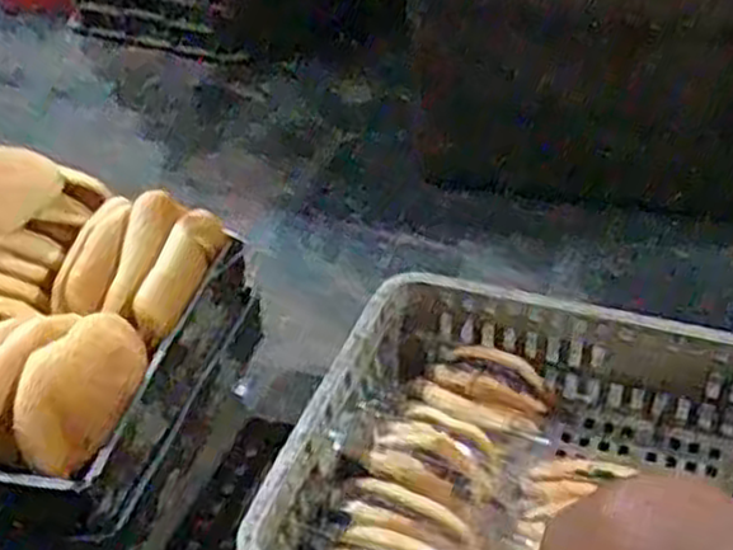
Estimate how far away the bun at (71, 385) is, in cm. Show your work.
Endpoints: (121, 316), (28, 467)
Physical span: about 15.1 cm
Span in pixels = sqrt((121 - 28)^2 + (467 - 316)^2) = 177 px
Focal length: about 970 px
Depth = focal length * physical span / span in pixels = 970 * 15.1 / 177 = 82.8 cm
